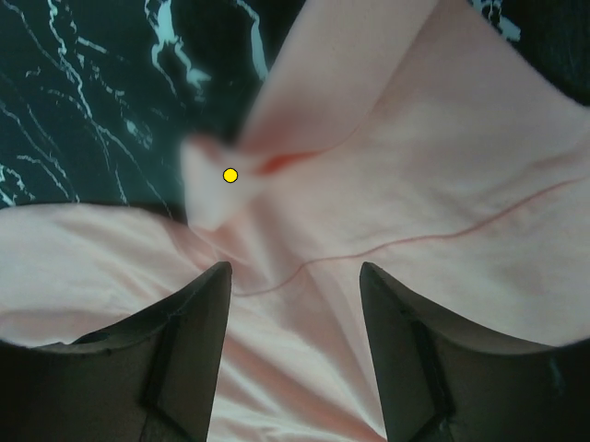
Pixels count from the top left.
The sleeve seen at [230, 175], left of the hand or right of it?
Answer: Left.
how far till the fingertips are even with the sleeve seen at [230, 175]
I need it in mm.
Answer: Around 48 mm.
